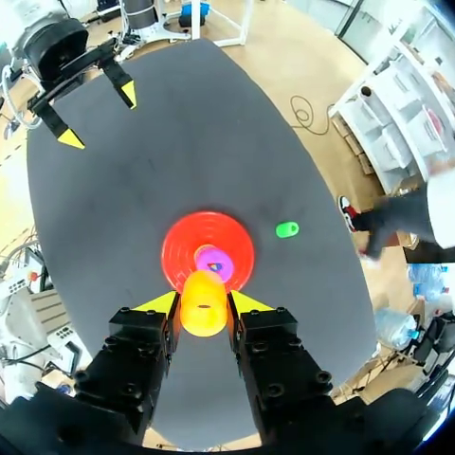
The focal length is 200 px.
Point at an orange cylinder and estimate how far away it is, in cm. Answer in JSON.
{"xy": [204, 315], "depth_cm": 9.6}
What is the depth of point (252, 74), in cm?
127.1
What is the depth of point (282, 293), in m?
0.375
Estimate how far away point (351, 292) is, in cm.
37.8
